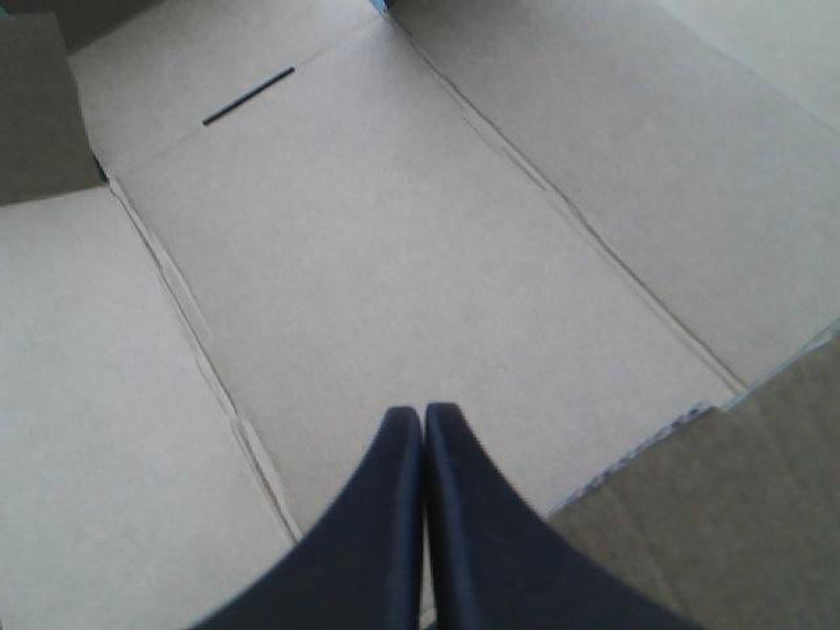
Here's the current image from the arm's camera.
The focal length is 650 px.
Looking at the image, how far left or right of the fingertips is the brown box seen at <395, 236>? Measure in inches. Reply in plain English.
Estimate: 0.4 inches left.
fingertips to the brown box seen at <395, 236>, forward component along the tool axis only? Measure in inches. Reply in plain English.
Roughly 7.6 inches ahead of the tips.
